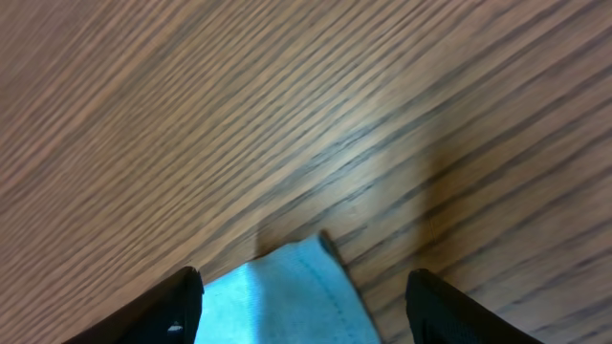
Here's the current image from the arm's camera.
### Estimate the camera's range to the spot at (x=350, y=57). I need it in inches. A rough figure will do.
Approx. 5 inches

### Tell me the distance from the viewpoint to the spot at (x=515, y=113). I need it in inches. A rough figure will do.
Approx. 4 inches

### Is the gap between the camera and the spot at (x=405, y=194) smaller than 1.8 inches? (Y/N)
N

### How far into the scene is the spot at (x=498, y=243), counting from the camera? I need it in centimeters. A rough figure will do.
Approx. 10 centimeters

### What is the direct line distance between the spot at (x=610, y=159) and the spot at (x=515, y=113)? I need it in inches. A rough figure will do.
Approx. 1 inch

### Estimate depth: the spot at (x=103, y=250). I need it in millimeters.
Approx. 155 millimeters

